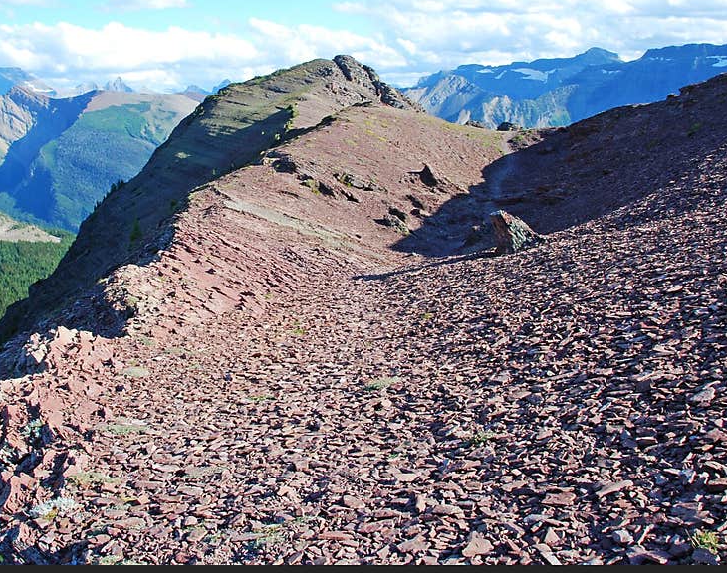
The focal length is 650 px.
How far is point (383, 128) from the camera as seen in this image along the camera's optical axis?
175 ft

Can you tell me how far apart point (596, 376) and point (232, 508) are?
5.95 m

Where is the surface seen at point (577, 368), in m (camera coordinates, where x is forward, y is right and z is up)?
(10.90, 3.63, -1.40)

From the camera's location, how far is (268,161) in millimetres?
37794

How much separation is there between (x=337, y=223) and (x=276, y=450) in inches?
885

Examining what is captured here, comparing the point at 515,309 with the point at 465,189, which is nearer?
the point at 515,309

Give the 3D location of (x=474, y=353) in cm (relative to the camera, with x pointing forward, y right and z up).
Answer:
(1320, 227, -137)

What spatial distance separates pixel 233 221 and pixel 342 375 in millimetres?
14235

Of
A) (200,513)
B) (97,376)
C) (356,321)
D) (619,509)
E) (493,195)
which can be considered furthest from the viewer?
(493,195)

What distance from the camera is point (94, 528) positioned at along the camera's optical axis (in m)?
8.18

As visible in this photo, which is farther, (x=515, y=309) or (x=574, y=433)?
(x=515, y=309)

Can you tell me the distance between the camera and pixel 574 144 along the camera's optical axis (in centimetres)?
5353

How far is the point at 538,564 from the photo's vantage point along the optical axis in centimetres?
630

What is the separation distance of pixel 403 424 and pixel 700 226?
467 inches

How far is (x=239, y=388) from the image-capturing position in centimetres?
1317

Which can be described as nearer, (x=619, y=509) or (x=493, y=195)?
(x=619, y=509)

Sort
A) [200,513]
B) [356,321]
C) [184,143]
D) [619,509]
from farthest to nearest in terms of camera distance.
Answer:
[184,143], [356,321], [200,513], [619,509]

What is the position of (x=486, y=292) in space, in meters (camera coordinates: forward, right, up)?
(17.75, 3.39, -0.18)

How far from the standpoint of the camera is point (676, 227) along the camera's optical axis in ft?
60.4

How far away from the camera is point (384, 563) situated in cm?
673

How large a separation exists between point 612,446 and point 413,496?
8.65ft

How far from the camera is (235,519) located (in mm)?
8035
